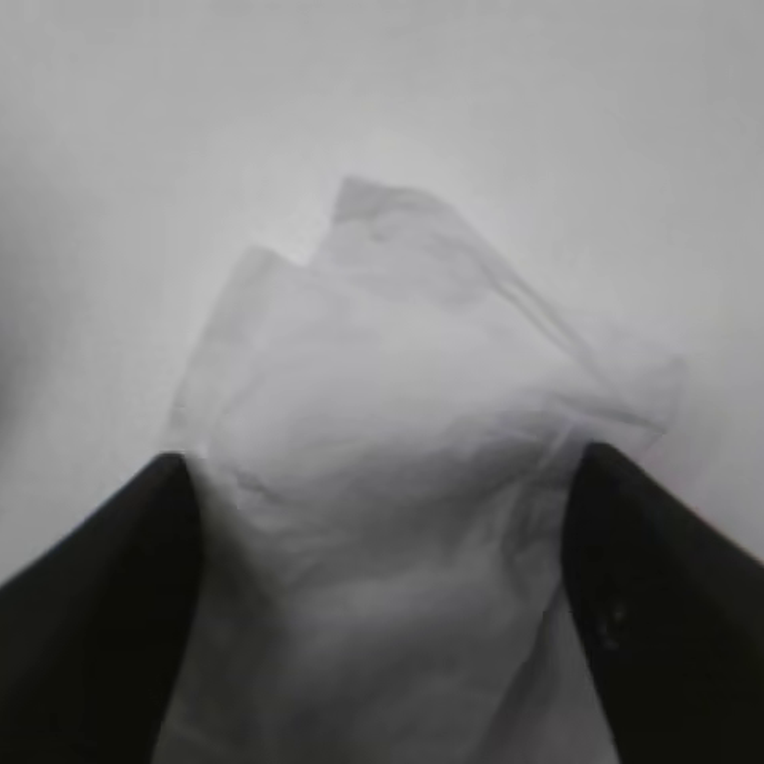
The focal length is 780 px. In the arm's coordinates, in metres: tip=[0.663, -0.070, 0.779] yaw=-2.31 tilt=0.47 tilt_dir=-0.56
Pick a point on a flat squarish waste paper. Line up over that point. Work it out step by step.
Flat squarish waste paper: at (390, 462)
Spot straight below the gripper: (385, 516)
Error right in the picture ≈ 0.001 m
Error up in the picture ≈ 0.009 m
Picture right, in the arm's axes = (cos(yaw), sin(yaw)) = (cos(-2.31), sin(-2.31)) = (-0.674, -0.739)
Picture up, in the arm's axes = (-sin(yaw), cos(yaw)) = (0.739, -0.674)
Move = error right · picture right + error up · picture up = 0.001 · (-0.674, -0.739) + 0.009 · (0.739, -0.674) = (0.006, -0.007) m
New position = tip + move = (0.663, -0.070) + (0.006, -0.007) = (0.669, -0.077) m
Distance to move = √(0.006² + (-0.007)²) = 0.009 m
Already lined up (within 0.02 m)? 0.009 < 0.02, so yes
